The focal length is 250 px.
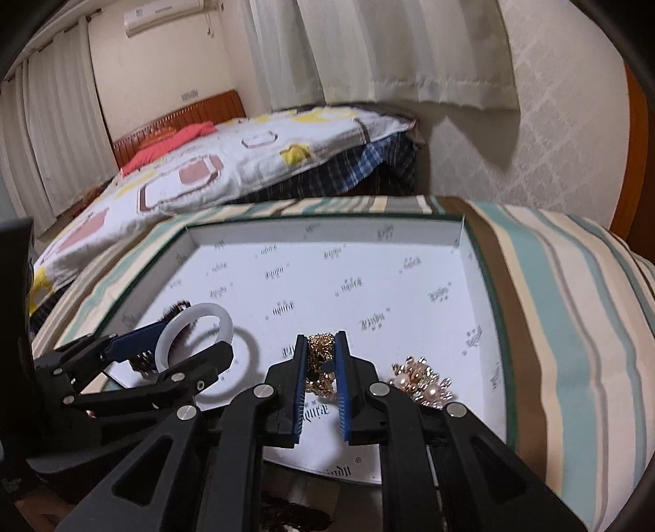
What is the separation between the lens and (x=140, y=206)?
0.517 meters

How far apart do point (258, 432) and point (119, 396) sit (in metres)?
0.064

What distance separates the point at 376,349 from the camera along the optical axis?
159 mm

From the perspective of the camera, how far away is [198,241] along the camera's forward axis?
0.304m

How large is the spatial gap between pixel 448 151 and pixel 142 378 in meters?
0.939

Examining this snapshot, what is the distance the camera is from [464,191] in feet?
2.474

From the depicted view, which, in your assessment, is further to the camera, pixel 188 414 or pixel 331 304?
pixel 331 304

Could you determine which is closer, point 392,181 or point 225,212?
point 225,212

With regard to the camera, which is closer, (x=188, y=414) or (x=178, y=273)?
(x=188, y=414)

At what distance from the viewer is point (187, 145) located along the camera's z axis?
140.6 cm

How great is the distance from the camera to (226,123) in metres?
2.001

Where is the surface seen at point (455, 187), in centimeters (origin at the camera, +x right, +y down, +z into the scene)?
(45.3, -28.2, 77.6)

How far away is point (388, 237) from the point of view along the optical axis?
9.41 inches

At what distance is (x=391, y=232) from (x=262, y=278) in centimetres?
13.2

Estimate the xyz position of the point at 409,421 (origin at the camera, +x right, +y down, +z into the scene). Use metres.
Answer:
(0.025, 0.045, 0.060)

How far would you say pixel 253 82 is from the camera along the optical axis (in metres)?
1.747

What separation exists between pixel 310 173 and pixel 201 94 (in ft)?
7.503

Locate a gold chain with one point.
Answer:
[321,348]
